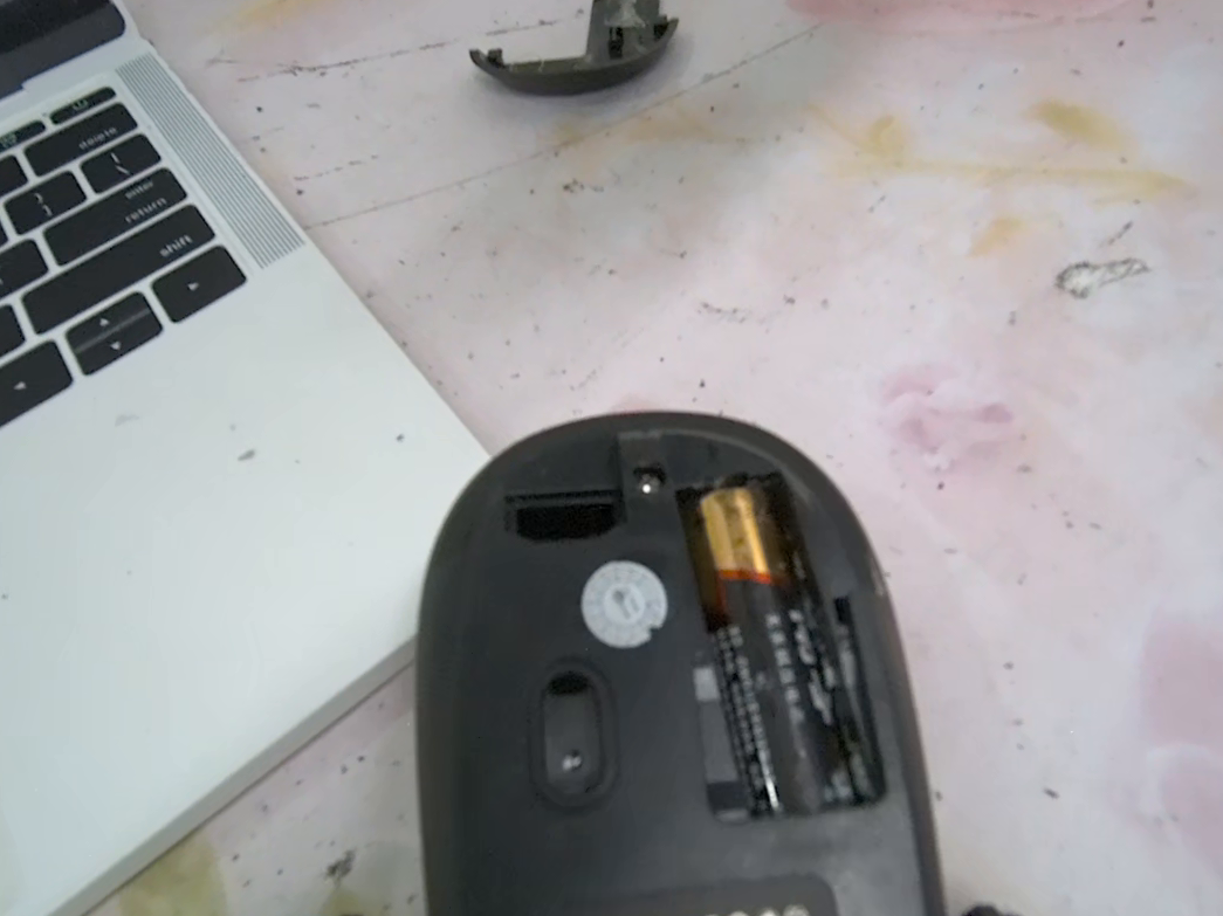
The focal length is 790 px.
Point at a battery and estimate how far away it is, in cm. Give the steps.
Position in the image: (769, 665)
Endpoints: (741, 484), (801, 813)
Span in pixels = √((801 − 741)² + (813 − 484)²) = 334 px
Physical span ≈ 3.9 cm
Depth = focal length × physical span / span in pixels = 790 × 3.9 / 334 = 9.2 cm
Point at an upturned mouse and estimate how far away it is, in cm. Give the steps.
Position in the image: (671, 784)
Endpoints: (424, 867), (931, 808)
Span in pixels = √((931 − 424)² + (867 − 808)²) = 510 px
Physical span ≈ 5.6 cm
Depth = focal length × physical span / span in pixels = 790 × 5.6 / 510 = 8.7 cm
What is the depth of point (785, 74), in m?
0.20
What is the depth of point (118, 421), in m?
0.15
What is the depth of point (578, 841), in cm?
8.5
